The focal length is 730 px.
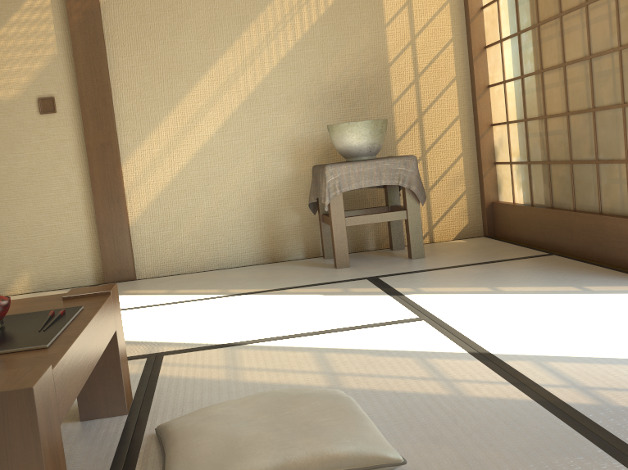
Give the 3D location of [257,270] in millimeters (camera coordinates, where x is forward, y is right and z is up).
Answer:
(4388, -340, -215)

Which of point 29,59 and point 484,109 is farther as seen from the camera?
point 484,109

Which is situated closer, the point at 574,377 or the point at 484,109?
the point at 574,377

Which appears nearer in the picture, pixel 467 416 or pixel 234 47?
pixel 467 416

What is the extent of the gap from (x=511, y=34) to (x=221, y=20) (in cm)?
177

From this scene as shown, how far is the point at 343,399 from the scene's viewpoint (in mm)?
1694

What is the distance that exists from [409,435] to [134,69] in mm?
3478

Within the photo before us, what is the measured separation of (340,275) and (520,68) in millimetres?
1623

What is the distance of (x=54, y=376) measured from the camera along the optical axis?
4.06 feet

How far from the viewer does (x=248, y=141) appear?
464 centimetres

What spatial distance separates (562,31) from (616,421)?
2614 millimetres

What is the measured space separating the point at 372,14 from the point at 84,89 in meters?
1.88

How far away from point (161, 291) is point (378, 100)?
1.89m

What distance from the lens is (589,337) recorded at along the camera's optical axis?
2.28 meters

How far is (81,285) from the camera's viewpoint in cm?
458

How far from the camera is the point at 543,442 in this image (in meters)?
1.55

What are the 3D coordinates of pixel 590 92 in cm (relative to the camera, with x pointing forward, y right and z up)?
(354, 133, 68)

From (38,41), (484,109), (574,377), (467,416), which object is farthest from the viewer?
(484,109)

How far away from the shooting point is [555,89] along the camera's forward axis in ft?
12.7

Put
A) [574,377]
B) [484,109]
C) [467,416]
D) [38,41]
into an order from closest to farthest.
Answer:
[467,416], [574,377], [38,41], [484,109]

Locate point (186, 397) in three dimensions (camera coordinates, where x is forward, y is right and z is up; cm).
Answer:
(209, -37, -47)

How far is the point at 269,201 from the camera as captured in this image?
4.70 meters

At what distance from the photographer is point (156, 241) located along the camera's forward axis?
4.62m
